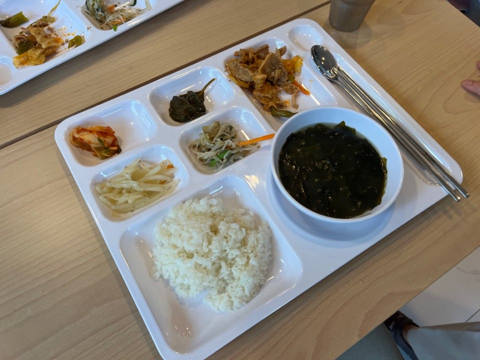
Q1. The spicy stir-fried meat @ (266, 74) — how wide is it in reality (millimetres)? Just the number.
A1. 87

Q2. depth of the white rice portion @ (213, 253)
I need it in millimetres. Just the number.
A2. 383

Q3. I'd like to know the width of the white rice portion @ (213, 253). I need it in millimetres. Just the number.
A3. 110

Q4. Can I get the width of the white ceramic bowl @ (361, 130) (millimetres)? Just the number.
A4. 129

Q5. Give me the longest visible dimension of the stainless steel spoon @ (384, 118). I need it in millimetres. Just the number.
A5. 237

